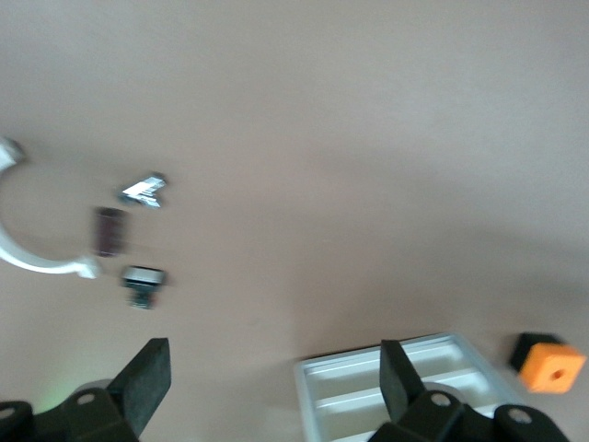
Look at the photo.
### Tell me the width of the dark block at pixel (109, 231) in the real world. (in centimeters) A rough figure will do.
around 4 cm

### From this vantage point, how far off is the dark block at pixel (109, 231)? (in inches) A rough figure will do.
around 18 in

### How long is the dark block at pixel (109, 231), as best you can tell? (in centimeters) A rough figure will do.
around 7 cm

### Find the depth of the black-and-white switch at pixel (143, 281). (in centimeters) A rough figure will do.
around 49 cm

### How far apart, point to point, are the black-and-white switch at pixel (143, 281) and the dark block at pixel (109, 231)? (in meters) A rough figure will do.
around 0.08 m

